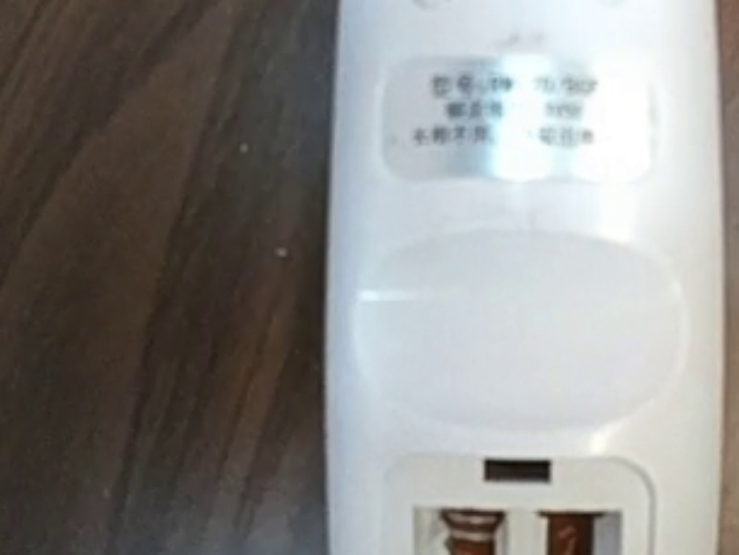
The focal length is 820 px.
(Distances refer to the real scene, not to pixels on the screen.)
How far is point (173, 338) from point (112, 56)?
4.1 cm

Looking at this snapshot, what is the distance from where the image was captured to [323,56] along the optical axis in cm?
10.5

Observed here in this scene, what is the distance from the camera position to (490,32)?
0.076 m

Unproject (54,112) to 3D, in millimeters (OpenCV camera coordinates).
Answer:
(-48, -23, 114)

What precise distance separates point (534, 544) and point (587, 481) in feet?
0.040

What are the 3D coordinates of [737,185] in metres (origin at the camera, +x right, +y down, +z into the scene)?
(0.045, -0.011, 0.093)

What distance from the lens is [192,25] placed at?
0.109 metres

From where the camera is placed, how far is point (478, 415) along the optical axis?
0.249 feet

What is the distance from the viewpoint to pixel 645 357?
7.3cm

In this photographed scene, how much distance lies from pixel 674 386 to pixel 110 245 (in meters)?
0.077

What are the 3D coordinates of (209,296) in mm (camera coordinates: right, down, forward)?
(-21, 3, 108)

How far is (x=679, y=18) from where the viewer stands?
7.6 cm

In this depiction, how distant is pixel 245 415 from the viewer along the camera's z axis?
0.350ft

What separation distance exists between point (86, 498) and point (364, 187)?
6.6cm

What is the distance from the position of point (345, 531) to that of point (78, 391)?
5.0 centimetres

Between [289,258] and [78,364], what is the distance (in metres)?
0.036

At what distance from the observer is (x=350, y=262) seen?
8.2cm

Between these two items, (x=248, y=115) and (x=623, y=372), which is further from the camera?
(x=248, y=115)

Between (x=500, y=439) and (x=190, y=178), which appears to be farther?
(x=190, y=178)

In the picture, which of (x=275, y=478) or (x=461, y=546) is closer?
(x=461, y=546)

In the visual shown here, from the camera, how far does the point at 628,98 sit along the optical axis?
7.4 centimetres
